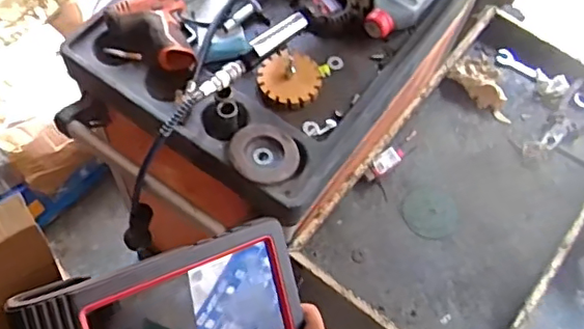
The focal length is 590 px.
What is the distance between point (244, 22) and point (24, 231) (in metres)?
0.72

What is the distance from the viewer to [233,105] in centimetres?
79.5

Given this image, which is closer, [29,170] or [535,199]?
[535,199]

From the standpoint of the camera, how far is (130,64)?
85.3 centimetres

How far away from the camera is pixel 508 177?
0.97 metres

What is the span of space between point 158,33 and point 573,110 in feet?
2.24

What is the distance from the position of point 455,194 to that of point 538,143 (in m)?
0.16

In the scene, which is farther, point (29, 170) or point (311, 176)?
point (29, 170)

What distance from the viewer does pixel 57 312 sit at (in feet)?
1.15

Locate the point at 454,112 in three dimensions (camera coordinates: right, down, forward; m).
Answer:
(0.286, -0.091, 1.034)

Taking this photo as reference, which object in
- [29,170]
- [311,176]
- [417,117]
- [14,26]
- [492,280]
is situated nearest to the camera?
[311,176]

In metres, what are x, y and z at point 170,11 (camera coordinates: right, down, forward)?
(-0.180, -0.225, 0.871)

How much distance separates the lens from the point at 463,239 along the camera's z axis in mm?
921

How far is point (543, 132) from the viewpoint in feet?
3.23

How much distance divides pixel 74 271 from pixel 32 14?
707 millimetres

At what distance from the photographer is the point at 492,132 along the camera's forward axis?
1016 millimetres

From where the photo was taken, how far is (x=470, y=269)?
0.90 metres

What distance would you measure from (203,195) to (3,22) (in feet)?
3.09

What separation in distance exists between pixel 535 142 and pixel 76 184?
110.8cm

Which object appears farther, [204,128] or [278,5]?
[278,5]

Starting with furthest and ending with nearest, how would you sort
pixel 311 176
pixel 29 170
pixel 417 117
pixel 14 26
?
pixel 14 26 → pixel 29 170 → pixel 417 117 → pixel 311 176

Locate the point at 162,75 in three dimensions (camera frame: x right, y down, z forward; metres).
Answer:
(-0.185, -0.127, 0.839)

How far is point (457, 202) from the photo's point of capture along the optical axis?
37.49 inches
